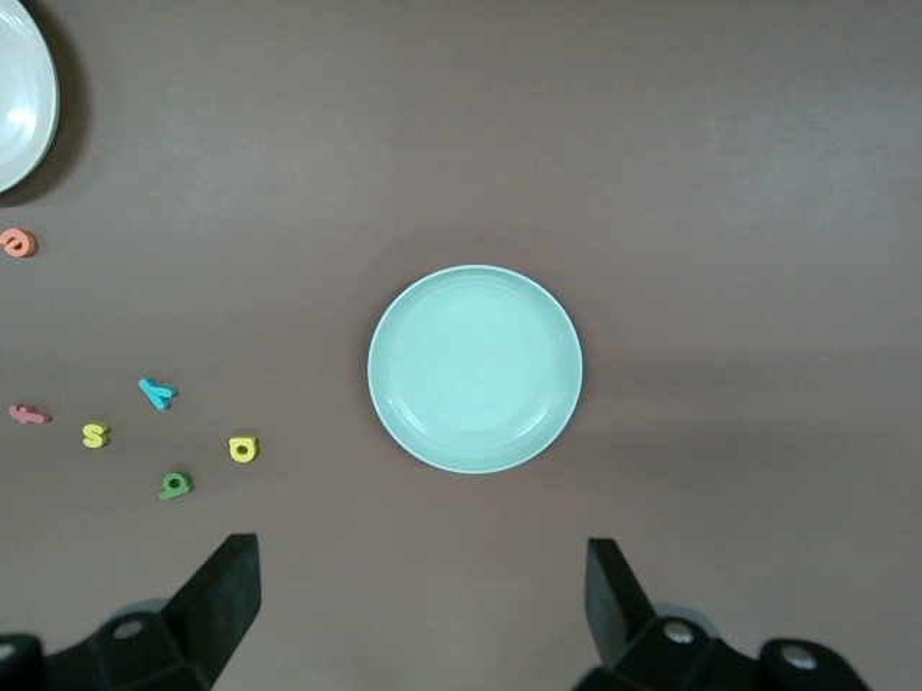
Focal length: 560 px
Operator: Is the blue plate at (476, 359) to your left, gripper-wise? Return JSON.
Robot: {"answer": false}
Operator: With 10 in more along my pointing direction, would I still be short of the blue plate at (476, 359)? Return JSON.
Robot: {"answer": true}
